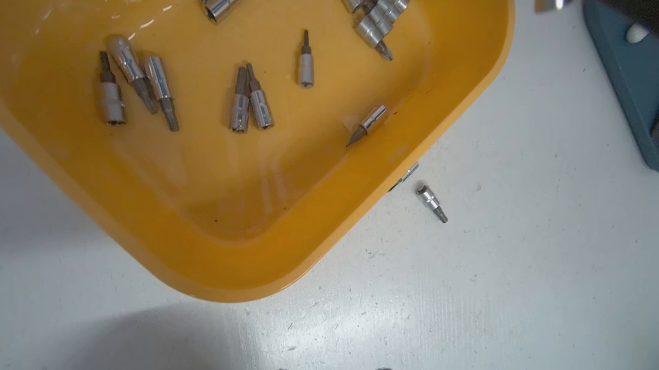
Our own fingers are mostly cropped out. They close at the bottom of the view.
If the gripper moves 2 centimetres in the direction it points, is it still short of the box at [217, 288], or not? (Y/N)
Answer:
Y.
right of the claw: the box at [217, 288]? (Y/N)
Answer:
N.
